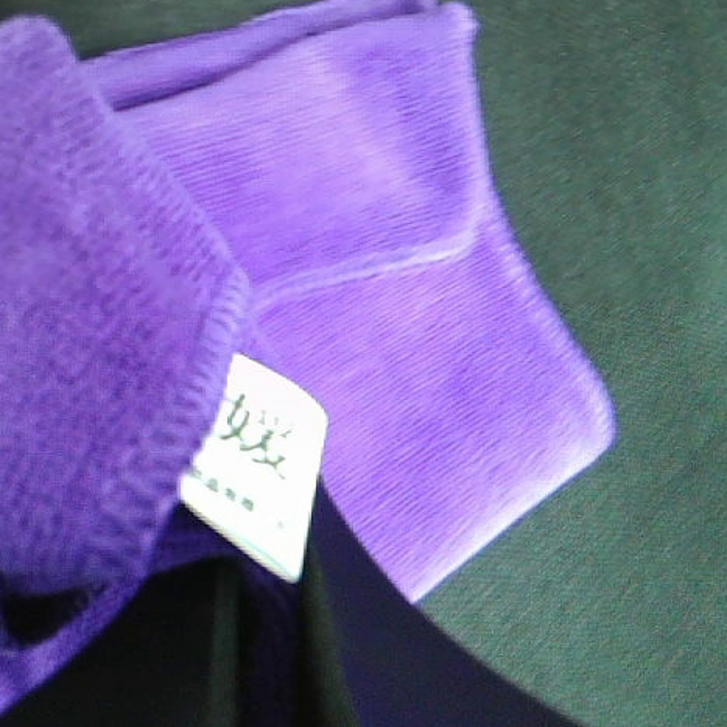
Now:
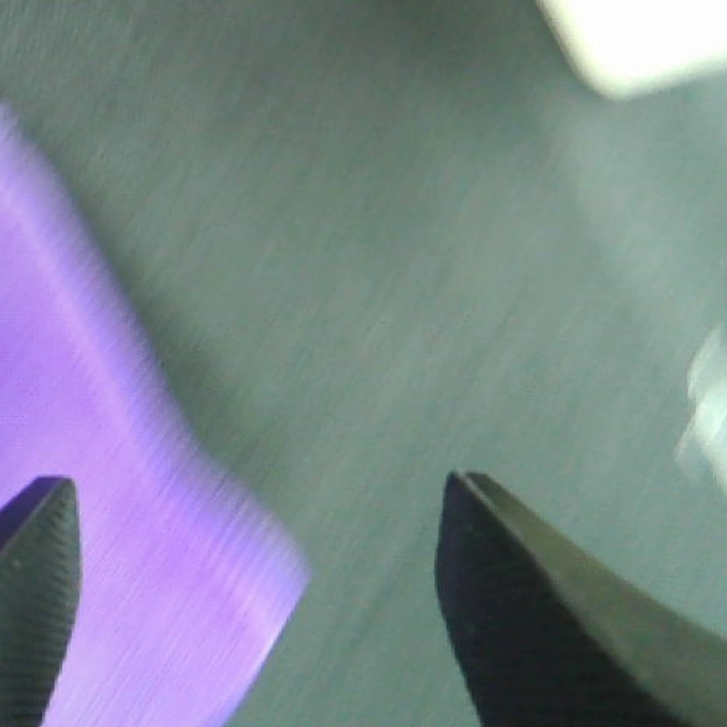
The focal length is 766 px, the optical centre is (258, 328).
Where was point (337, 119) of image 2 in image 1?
out of view
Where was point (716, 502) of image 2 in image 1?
out of view
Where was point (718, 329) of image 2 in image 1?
out of view
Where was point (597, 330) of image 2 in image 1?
out of view
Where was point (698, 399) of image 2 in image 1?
out of view
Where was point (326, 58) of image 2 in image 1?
out of view
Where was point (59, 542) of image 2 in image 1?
on the gripper
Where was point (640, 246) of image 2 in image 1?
out of view
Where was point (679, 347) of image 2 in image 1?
out of view
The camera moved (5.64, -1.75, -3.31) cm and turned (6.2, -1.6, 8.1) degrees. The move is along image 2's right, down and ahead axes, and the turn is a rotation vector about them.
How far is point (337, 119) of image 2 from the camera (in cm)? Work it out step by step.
Match in image 1: out of view, so can't triangulate
Depth by eye ≈ 24.9 cm
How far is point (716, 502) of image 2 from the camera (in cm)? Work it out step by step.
Match in image 1: out of view, so can't triangulate
Depth by eye ≈ 32.5 cm
